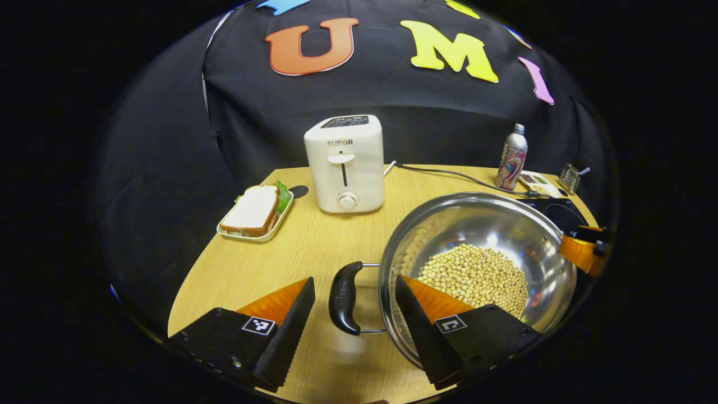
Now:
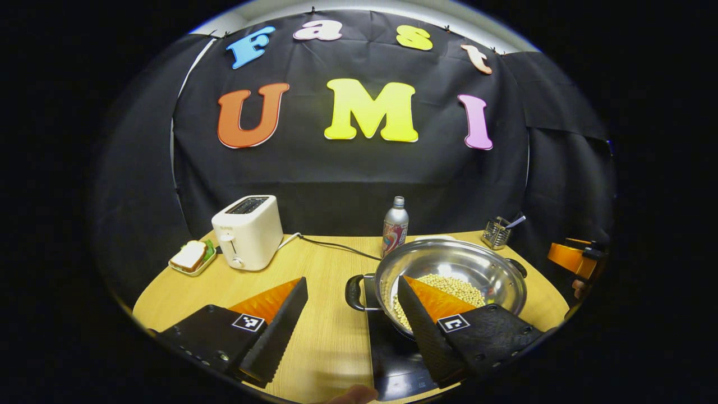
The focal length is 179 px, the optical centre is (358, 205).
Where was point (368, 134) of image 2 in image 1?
[455, 68]
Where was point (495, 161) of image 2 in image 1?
[554, 116]
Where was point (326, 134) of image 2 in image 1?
[413, 62]
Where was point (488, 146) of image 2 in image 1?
[551, 101]
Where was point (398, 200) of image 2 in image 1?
[519, 125]
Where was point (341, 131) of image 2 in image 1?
[428, 61]
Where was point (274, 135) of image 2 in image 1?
[351, 59]
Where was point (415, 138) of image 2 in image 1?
[496, 80]
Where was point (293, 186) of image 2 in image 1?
[381, 109]
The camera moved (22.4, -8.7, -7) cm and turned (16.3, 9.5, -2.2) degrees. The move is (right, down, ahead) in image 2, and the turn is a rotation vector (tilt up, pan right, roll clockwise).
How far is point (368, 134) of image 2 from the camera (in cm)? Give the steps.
In image 1: (455, 68)
Lens distortion: too large to triangulate
Depth by eye ~ 58.9 cm
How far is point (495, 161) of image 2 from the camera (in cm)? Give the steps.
In image 1: (554, 116)
Lens distortion: too large to triangulate
Depth by eye ~ 60.0 cm
